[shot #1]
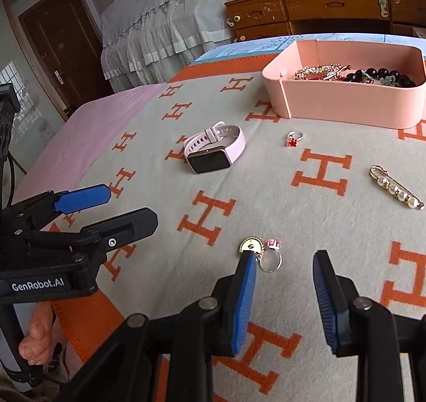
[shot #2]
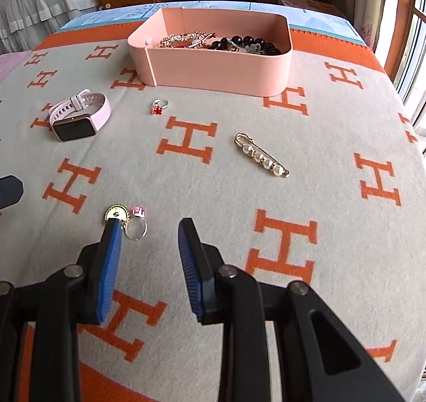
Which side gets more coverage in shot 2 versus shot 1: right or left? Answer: Right
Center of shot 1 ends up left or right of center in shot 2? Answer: Left
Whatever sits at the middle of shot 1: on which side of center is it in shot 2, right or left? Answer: Left
